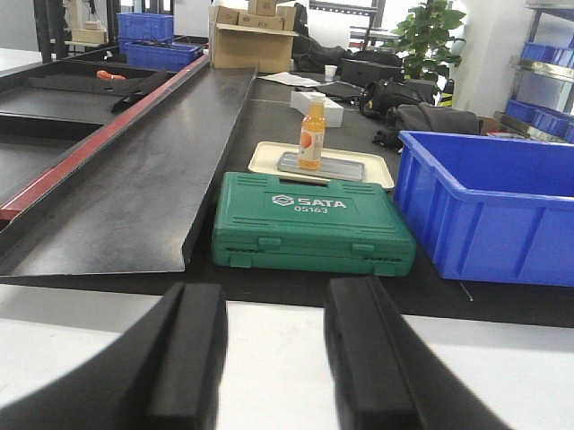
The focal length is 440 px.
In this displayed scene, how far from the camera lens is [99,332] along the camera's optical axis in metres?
0.64

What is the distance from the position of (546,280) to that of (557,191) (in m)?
0.37

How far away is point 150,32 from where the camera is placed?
323.7 centimetres

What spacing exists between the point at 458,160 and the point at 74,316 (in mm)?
836

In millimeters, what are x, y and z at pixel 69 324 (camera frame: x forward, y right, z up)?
(647, -300, -187)

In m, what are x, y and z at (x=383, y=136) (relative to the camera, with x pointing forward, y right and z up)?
(1.491, 0.359, 0.199)

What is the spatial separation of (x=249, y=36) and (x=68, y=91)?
1011 mm

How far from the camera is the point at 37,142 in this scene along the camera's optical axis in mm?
1497

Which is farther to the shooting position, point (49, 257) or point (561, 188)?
point (561, 188)

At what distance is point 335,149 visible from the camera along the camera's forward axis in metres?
1.41

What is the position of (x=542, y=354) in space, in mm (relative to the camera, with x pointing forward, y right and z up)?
(682, 406, -243)

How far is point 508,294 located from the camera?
30.15 inches

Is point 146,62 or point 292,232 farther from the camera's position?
point 146,62

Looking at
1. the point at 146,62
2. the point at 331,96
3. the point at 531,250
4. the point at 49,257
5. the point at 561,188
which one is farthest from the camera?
the point at 146,62

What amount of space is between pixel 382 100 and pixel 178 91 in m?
0.85

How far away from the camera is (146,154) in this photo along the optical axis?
1.14 meters

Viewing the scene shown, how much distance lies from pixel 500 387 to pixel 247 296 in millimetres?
387

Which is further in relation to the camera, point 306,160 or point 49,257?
point 306,160

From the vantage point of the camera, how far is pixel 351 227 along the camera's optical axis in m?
0.76

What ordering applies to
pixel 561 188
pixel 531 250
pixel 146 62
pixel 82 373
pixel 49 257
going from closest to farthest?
pixel 82 373 < pixel 49 257 < pixel 531 250 < pixel 561 188 < pixel 146 62

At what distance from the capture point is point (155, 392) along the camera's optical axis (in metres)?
0.08

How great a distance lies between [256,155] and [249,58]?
4.945 feet

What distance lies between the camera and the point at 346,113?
1.88 m
